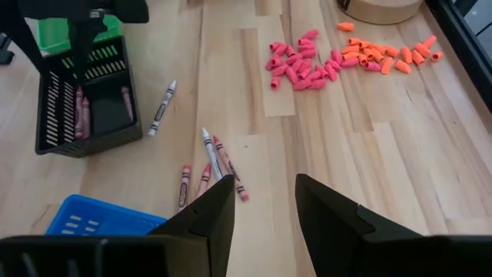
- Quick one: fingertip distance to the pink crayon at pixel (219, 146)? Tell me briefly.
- roughly 8.4 in
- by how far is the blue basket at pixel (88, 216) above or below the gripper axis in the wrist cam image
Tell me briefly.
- 4.3 in down in the wrist view.
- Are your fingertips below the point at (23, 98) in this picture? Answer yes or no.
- Yes.
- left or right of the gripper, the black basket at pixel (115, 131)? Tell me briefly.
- Left for the black basket at pixel (115, 131).
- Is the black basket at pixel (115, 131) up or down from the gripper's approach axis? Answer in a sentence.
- In gripper coordinates, the vertical direction toward the black basket at pixel (115, 131) is down.
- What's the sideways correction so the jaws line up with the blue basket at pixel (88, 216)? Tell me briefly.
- Just about 6.8 in left.
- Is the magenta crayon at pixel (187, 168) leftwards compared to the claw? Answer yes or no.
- Yes.
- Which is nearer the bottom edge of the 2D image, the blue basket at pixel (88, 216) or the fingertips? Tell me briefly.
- The blue basket at pixel (88, 216) is closer to the bottom edge than the fingertips.
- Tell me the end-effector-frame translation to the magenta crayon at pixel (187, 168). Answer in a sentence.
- You'd move 3.1 in left, 3.2 in down and 6.9 in forward.
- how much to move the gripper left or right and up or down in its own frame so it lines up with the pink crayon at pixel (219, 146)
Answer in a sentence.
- In the gripper's own frame, pointing the fingers straight at the pink crayon at pixel (219, 146) calls for a shift of 1.6 in left and 2.5 in down.
